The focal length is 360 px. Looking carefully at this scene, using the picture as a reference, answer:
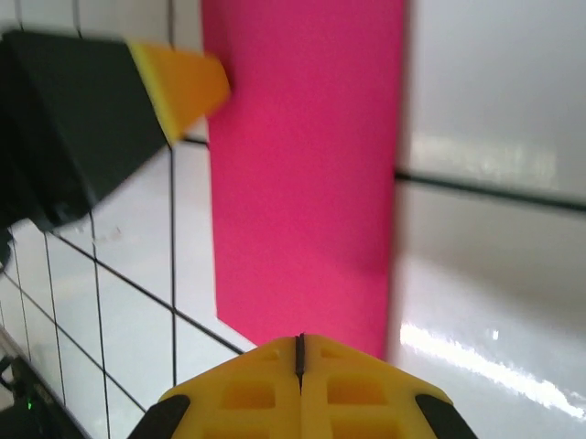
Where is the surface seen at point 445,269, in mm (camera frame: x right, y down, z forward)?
(47, 14, 111)

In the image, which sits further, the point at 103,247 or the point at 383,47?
the point at 103,247

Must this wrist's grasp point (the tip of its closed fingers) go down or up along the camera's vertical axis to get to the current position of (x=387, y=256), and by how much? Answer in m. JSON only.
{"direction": "up", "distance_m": 0.023}

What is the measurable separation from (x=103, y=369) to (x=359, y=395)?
30.2 cm

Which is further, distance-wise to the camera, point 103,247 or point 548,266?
point 103,247

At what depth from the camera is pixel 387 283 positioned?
0.408 ft

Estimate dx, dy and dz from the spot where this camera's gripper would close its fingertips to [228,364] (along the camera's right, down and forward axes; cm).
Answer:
(-1.5, -0.5, -1.8)

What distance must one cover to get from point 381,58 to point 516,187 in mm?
55

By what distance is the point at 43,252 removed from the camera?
0.34 m

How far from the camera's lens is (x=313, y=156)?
0.437 feet

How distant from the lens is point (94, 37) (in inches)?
4.38

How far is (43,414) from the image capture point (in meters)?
0.40

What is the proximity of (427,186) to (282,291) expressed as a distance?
75 mm

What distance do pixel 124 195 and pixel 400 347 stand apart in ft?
0.61

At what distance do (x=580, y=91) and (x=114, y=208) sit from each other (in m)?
0.24

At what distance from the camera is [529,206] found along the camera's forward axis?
95mm

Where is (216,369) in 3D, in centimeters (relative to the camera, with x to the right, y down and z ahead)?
(-1.5, 3.0, 7.3)

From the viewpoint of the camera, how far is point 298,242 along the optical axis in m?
0.14

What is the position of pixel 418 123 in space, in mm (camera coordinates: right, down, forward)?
(38, -30, 109)

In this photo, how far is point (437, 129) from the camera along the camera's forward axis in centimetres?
10.6

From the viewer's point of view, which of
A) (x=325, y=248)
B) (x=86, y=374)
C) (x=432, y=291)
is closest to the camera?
(x=432, y=291)

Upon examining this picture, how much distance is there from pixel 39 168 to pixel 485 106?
141 mm

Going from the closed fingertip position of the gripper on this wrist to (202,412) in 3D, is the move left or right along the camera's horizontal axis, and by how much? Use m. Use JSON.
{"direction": "left", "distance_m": 0.017}

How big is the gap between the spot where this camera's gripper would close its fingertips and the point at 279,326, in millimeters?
68

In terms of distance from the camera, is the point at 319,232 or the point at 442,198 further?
the point at 319,232

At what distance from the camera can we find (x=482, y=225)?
103mm

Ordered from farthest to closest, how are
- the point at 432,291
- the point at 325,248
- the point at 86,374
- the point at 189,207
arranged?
the point at 86,374
the point at 189,207
the point at 325,248
the point at 432,291
